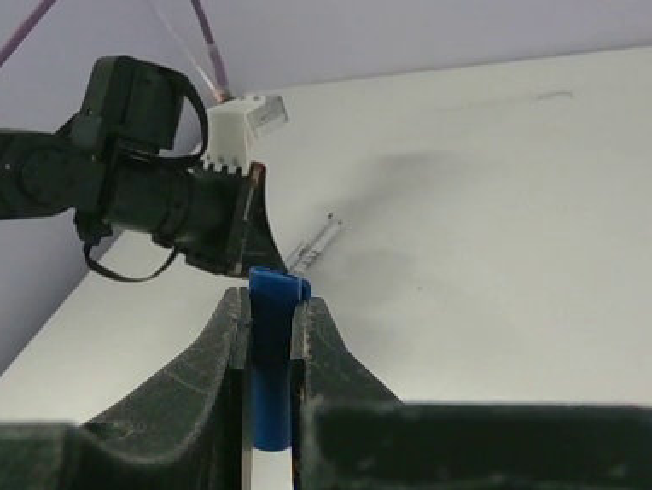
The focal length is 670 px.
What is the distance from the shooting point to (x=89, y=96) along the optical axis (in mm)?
486

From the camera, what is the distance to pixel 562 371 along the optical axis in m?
0.445

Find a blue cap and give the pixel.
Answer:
(279, 292)

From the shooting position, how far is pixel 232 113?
0.545 metres

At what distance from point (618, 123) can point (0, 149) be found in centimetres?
49.3

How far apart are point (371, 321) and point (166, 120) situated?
8.94 inches

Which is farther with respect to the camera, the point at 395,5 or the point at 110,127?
the point at 395,5

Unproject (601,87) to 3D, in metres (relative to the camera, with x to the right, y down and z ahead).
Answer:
(0.259, -0.148, 0.630)

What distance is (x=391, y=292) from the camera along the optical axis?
0.565 m

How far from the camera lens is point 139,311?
71.7 centimetres

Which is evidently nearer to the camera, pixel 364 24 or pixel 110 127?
pixel 110 127

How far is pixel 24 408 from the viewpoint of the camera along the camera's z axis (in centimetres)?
68.8

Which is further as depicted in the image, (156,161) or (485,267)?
(485,267)

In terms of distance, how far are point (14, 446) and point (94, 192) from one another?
0.452 m

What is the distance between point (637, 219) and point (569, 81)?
0.211 m

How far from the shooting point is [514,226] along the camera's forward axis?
0.556 meters

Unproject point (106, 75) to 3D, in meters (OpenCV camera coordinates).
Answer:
(-0.156, -0.120, 0.469)

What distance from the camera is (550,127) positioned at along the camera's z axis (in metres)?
0.624
